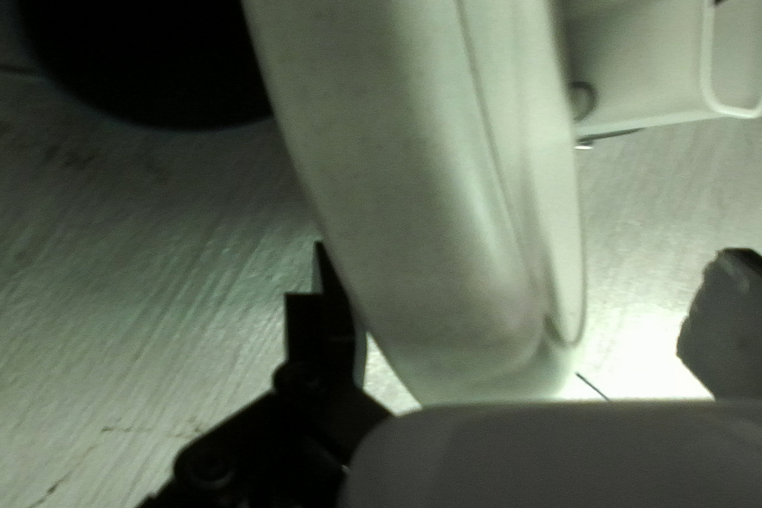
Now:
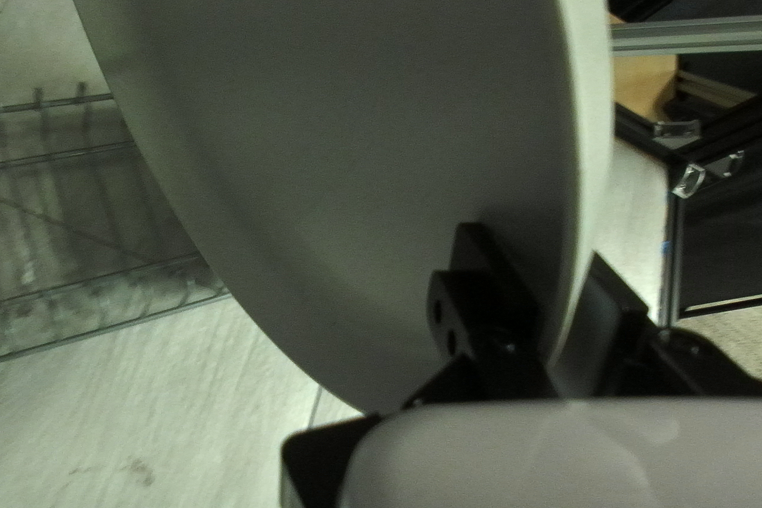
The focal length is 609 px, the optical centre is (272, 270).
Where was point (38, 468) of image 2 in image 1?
[56, 416]
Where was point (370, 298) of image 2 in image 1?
out of view
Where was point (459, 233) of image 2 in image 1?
moved
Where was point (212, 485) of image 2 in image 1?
hidden
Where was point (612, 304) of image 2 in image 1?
on the gripper
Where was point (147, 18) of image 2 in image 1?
out of view
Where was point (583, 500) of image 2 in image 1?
on the gripper
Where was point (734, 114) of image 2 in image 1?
out of view
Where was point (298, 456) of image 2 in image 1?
on the gripper
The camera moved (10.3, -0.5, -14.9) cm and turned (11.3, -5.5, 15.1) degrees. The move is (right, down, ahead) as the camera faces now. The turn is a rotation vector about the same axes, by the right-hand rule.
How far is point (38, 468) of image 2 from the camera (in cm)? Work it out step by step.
In image 1: (56, 416)
Lens distortion: small
Corrected for the turn = (56, 416) rotated by (-11.3, 5.5, -15.1) degrees = (169, 592)
Parallax in x = 169 − 38 = 131 px
Pixels from centre = 169 − 272 = -103 px
Depth = (focal length × move right − pixels from centre × move ahead) ÷ parallax = (609 × 10.3 − (-103) × (-14.9)) ÷ 131 = (6272.7 − 1534.7) ÷ 131 = 4738 ÷ 131 = 36.2 cm
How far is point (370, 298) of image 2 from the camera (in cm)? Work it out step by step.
In image 1: out of view, so can't triangulate
Depth by eye ≈ 21.1 cm
